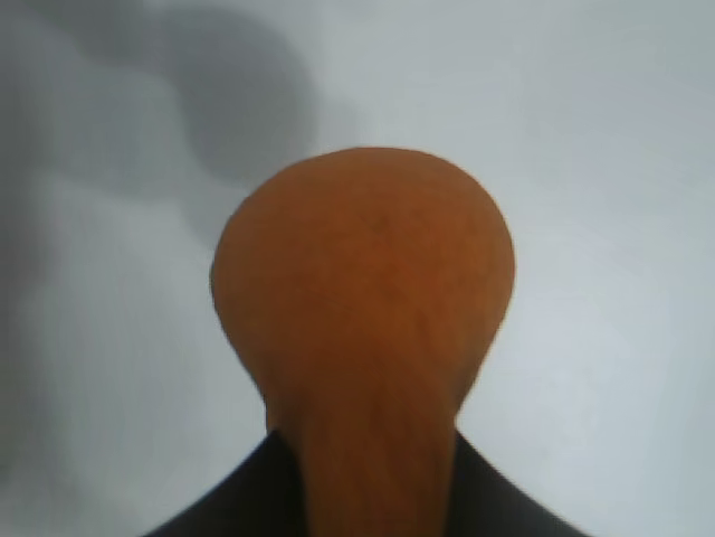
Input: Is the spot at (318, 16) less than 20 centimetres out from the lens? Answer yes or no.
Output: no
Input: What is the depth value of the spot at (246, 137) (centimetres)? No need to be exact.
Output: 31 centimetres
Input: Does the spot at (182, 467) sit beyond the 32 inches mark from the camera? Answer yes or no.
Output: no
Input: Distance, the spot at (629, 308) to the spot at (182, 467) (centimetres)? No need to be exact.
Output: 26 centimetres
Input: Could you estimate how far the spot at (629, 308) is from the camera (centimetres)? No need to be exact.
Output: 31 centimetres
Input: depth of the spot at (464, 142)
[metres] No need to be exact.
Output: 0.31 metres
